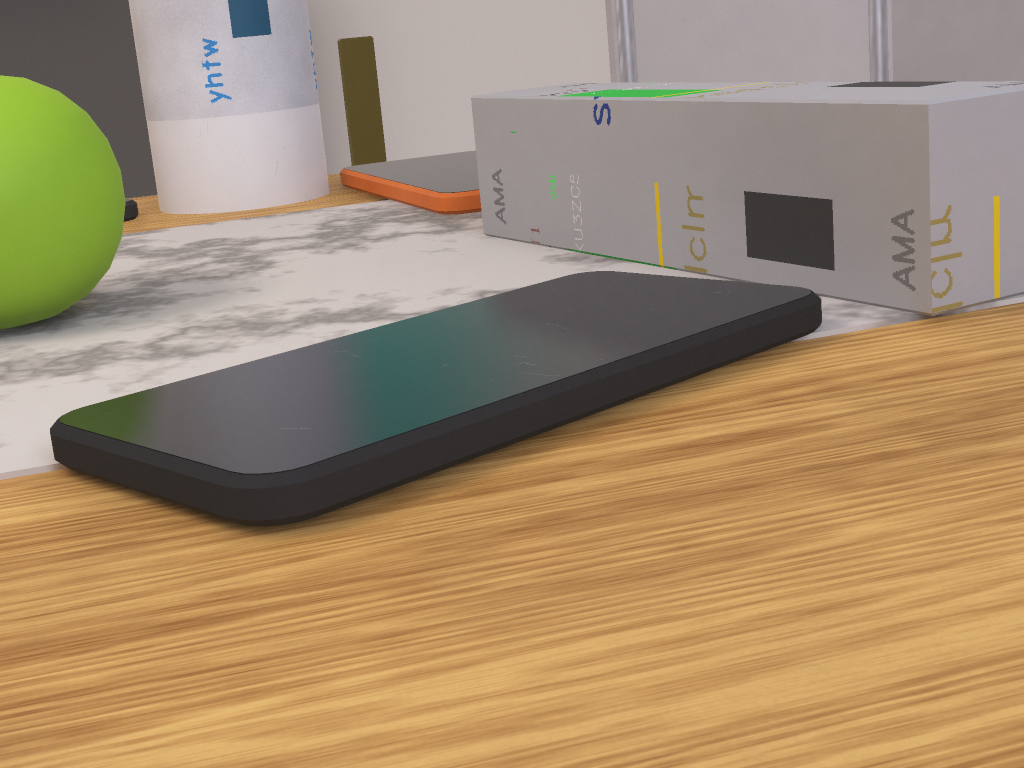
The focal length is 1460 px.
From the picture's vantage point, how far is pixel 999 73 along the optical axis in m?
4.314

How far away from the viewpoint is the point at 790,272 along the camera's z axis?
1.152ft

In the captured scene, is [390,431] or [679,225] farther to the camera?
[679,225]

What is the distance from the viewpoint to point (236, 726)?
16.0 centimetres

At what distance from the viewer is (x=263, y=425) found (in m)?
0.244

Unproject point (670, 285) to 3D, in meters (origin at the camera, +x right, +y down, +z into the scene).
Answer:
(0.036, -0.022, 0.331)

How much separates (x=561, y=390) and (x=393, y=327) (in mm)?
68

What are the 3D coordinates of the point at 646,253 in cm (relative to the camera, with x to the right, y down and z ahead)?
(3.7, -3.6, 40.3)

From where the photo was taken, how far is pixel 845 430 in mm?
245

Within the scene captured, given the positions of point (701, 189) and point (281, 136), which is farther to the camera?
point (281, 136)

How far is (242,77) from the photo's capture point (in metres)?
0.611

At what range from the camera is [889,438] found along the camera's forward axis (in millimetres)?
238

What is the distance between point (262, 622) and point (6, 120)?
22.4 cm

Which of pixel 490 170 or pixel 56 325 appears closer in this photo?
pixel 56 325

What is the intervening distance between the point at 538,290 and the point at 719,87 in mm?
101

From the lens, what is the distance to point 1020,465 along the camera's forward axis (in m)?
0.220

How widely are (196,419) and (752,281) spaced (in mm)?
163
